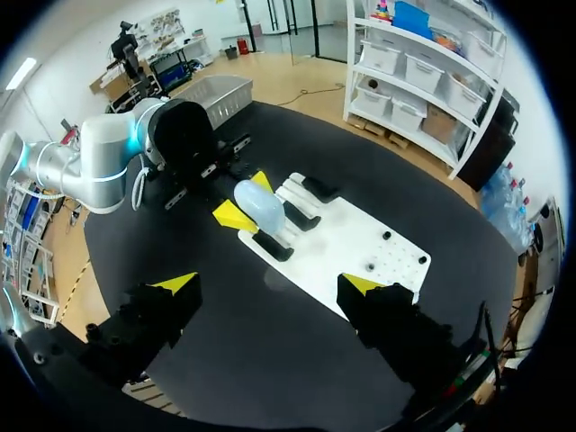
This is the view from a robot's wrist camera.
[request] How much more distant than the surface at (326, 183) is the surface at (325, 86)? (in centimetres) Roughly is fine. Number only.
[reply] 157
[request] How much more distant than the surface at (292, 204) is the surface at (372, 88)? (in centimetres) Roughly is fine. Number only.
[reply] 81
[request] How much more distant than the surface at (145, 163) is the surface at (414, 106)? (in centimetres) Roughly is fine. Number only.
[reply] 57
[request] Looking at this photo, what's the depth of the surface at (221, 289)? (in centimetres) Roughly is fine. Number only.
[reply] 27
